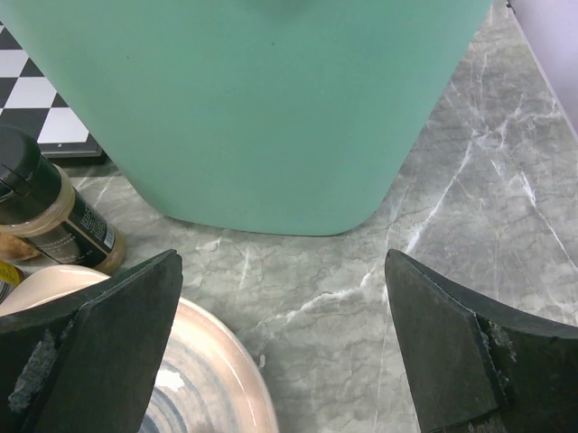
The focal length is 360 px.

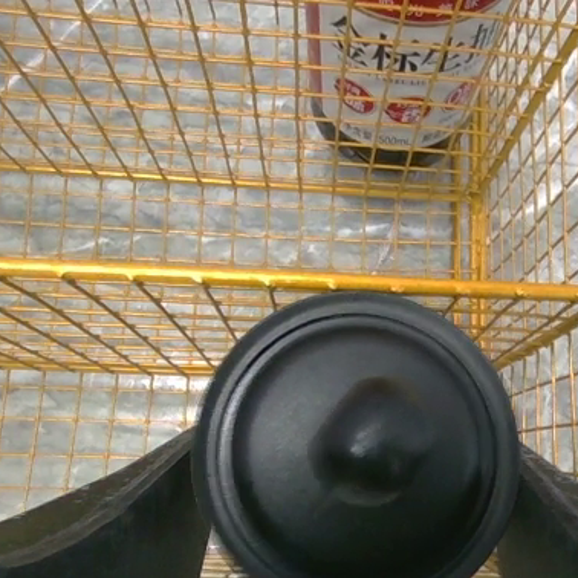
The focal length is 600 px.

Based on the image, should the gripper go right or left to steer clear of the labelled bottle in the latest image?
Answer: Left
